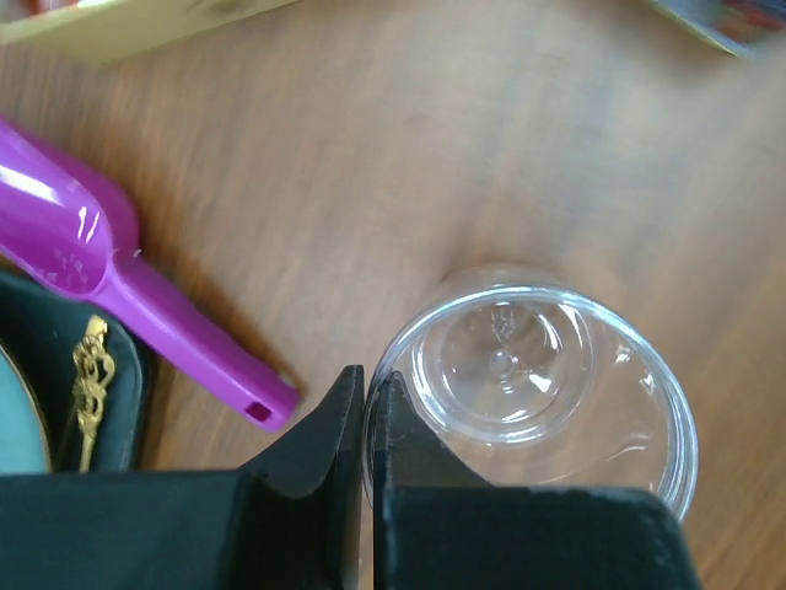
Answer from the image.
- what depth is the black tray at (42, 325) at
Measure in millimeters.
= 279
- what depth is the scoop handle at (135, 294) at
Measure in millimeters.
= 225
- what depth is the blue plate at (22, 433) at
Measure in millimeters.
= 281
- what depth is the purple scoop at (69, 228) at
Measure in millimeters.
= 243
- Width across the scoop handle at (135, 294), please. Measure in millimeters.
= 28
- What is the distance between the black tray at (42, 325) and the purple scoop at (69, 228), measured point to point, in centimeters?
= 7.6
